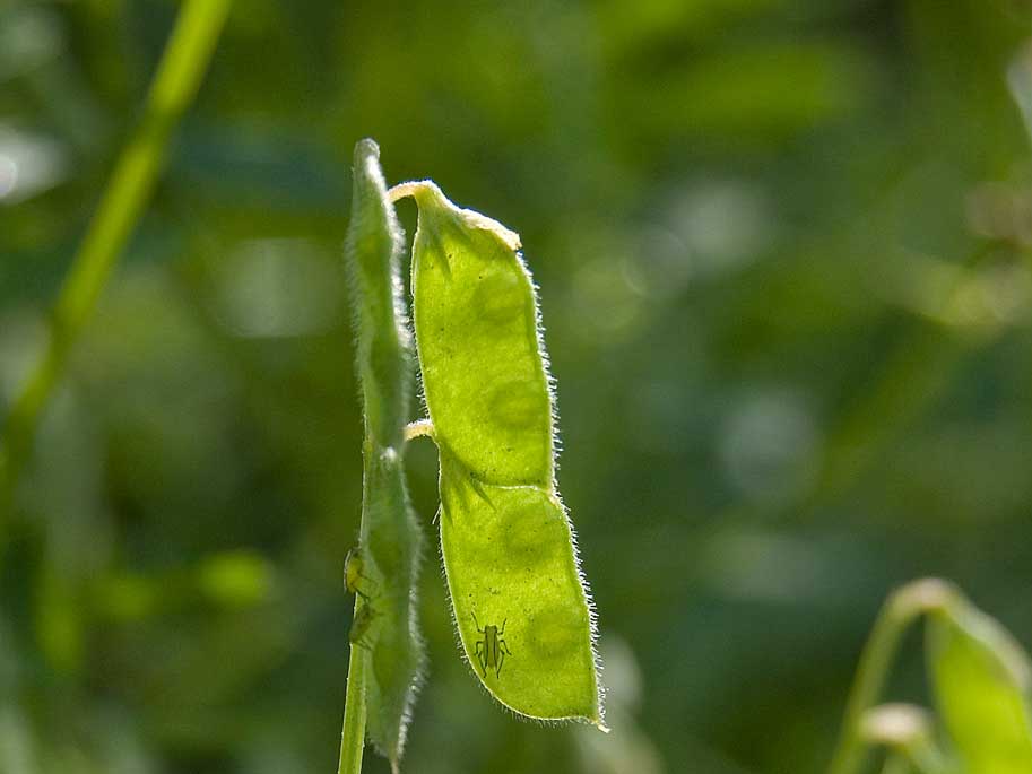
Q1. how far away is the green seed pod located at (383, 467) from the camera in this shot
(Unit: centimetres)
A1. 13.3 cm.

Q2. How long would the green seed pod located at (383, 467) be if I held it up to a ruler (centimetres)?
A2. 2.9 cm.

